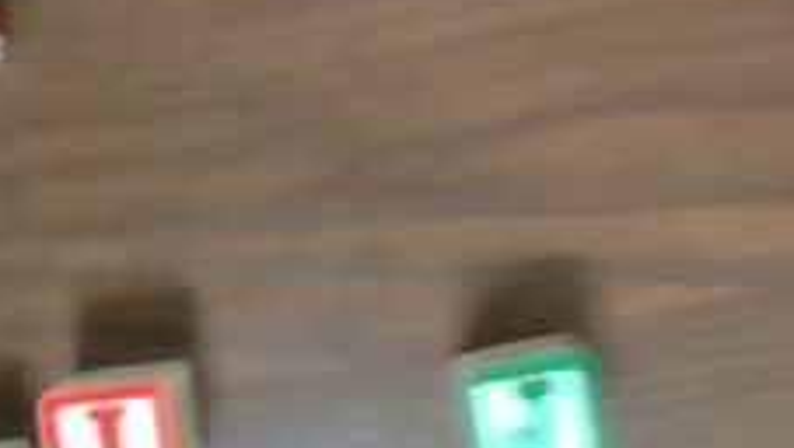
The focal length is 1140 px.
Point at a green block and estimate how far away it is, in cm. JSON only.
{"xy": [529, 390], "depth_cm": 26.6}
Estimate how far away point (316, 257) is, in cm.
29.3
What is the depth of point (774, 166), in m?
0.29
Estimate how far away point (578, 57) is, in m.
0.29
